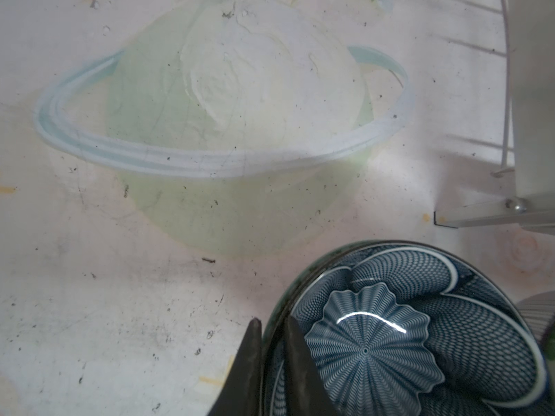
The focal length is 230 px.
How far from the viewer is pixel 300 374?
0.068 meters

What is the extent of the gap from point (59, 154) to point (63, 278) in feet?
0.248

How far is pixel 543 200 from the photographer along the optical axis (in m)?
0.119

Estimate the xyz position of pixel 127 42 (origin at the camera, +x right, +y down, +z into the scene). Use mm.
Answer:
(-111, -115, 167)

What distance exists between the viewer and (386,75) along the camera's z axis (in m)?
0.193

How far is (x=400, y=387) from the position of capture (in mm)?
122

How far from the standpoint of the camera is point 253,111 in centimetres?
17.3

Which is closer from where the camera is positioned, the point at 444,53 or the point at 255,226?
the point at 255,226

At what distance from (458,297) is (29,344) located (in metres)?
0.238

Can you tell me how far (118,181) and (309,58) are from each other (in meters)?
0.166

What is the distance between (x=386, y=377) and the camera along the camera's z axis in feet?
0.403

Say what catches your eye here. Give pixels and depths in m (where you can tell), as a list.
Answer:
- dark bowl (399, 342)
- dish rack leg (543, 107): 0.137 m

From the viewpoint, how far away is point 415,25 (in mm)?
203

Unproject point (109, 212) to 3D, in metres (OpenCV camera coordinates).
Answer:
(-0.110, 0.003, 0.152)

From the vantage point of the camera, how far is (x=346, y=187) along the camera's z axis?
176 millimetres

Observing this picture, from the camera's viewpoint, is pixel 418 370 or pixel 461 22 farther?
pixel 461 22

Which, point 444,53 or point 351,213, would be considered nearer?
point 351,213

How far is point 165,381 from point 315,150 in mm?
173
